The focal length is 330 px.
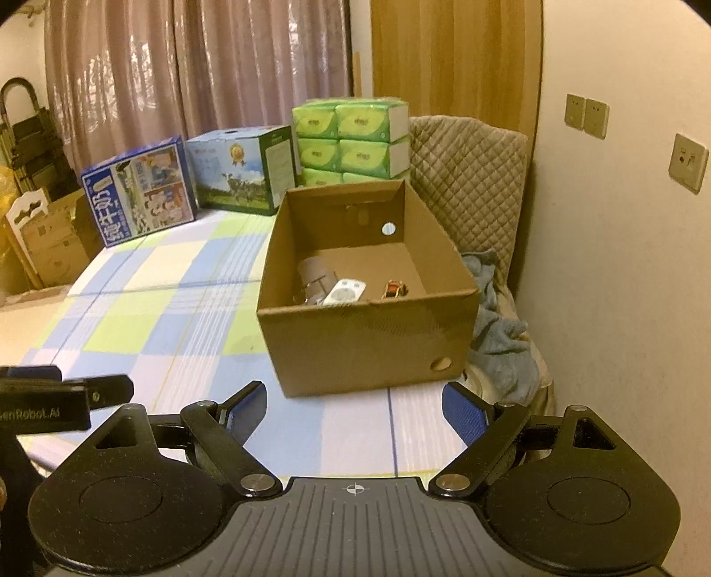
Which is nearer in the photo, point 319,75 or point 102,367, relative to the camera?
point 102,367

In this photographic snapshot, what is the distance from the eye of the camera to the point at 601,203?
59.3cm

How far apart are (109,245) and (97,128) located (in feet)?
4.398

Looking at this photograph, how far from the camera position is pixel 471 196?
0.857 m

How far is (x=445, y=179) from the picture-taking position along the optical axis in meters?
0.830

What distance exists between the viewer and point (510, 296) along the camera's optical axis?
988mm

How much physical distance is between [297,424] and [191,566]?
323 mm

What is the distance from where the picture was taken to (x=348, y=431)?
0.334m

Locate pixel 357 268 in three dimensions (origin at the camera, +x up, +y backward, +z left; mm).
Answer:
(67, -566, -7)

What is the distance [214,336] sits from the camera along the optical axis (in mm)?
456

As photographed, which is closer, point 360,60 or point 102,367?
point 102,367

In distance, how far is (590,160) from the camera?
595 millimetres

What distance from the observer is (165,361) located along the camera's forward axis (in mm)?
417

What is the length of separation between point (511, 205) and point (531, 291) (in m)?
0.296

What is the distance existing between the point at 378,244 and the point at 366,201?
91 mm

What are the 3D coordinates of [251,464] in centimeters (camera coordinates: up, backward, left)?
(-3.4, -6.3, 2.2)

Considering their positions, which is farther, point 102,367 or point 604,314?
point 604,314
